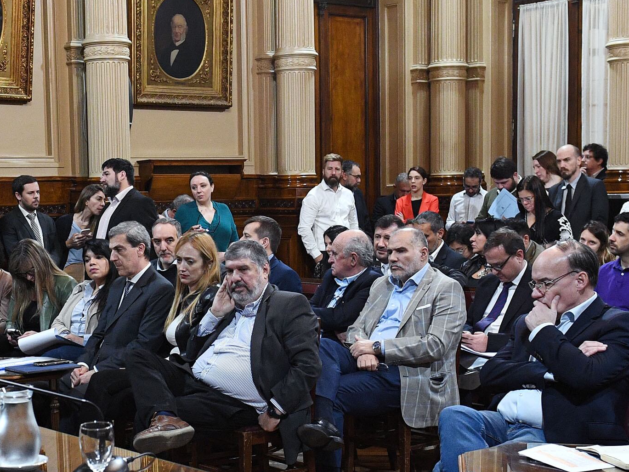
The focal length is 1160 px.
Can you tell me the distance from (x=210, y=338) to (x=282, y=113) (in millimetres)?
5916

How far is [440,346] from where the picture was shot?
207 inches

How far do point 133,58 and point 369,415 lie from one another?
17.9 ft

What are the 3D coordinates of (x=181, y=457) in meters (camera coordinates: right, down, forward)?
(-0.61, 1.01, 5.24)

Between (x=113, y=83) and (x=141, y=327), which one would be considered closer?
(x=141, y=327)

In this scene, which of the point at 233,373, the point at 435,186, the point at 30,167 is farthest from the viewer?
the point at 435,186

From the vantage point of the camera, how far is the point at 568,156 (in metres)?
9.34

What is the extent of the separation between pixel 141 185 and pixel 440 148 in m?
3.87

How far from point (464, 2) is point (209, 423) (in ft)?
27.8

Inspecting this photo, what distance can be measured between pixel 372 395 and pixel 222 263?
0.94 m

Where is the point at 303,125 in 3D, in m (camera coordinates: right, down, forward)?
(-0.11, -1.01, 10.84)

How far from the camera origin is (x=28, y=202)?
787cm

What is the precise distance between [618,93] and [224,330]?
664 cm

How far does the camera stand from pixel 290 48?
35.3 ft

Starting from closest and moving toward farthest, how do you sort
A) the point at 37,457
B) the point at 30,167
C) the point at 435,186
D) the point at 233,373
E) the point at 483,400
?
the point at 37,457 → the point at 233,373 → the point at 483,400 → the point at 30,167 → the point at 435,186

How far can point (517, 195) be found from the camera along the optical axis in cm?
956

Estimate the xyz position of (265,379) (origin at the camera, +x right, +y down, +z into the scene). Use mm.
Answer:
(-209, 608, 4913)

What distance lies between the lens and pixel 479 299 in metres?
6.11

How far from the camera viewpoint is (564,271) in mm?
4084

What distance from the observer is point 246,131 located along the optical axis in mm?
10914

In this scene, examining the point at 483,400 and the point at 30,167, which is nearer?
the point at 483,400

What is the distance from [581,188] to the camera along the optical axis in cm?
915

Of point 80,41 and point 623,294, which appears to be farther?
point 80,41
